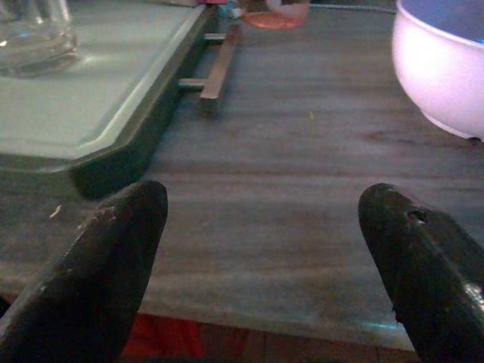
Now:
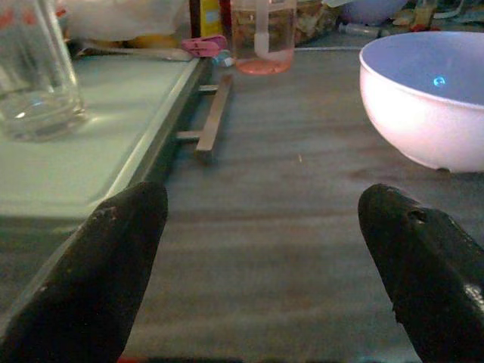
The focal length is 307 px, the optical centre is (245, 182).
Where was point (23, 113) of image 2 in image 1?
[6, 43]
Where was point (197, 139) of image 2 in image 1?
[201, 88]
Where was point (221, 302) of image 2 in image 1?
[222, 258]
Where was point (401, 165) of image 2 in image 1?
[419, 130]
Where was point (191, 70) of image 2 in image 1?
[196, 17]
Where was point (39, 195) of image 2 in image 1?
[24, 134]
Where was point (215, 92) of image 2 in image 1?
[222, 42]
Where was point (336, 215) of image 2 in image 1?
[348, 175]
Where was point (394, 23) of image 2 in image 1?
out of view
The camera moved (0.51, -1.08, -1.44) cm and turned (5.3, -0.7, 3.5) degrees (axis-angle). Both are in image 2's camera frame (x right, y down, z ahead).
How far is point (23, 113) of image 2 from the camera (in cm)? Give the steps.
Match in image 1: (6, 43)
Lens distortion: small
With the camera's turn undone = (6, 43) rotated by (-5.3, 0.7, -3.5) degrees = (13, 91)
Shift in y = 91 - 113 = -22 px
Pixels from centre = 91 - 182 = -91 px
Depth = (focal length * move down - pixels from centre * move ahead) / shift = (307 * (-1.08) - (-91) * (-1.44)) / (-22) = (-331.56 - 131.04) / (-22) = -462.6 / (-22) = 21.0 cm
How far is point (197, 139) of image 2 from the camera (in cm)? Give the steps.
Match in image 1: (201, 88)
Lens distortion: small
With the camera's turn undone = (201, 88) rotated by (-5.3, 0.7, -3.5) degrees = (201, 121)
Shift in y = 121 - 139 = -18 px
Pixels from centre = 121 - 182 = -61 px
Depth = (focal length * move down - pixels from centre * move ahead) / shift = (307 * (-1.08) - (-61) * (-1.44)) / (-18) = (-331.56 - 87.84) / (-18) = -419.4 / (-18) = 23.3 cm
